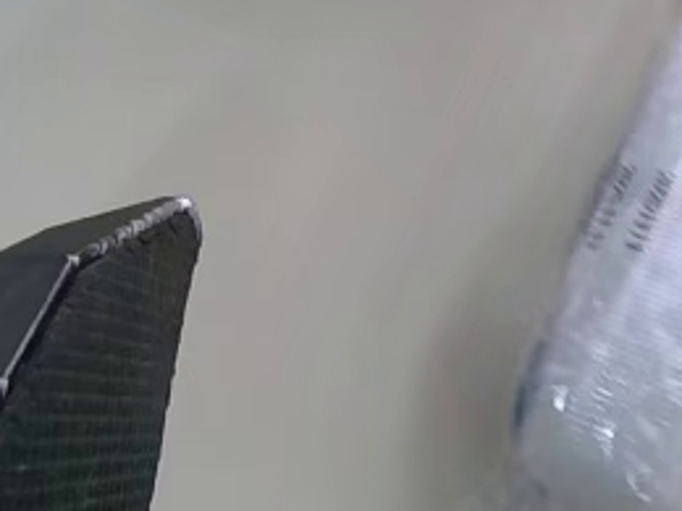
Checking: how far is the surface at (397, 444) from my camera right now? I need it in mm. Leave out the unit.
147
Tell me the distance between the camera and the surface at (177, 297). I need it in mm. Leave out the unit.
99
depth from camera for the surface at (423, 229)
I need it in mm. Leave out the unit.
160
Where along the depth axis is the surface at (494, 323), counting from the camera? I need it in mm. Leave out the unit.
150
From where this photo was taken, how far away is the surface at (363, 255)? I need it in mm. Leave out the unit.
161
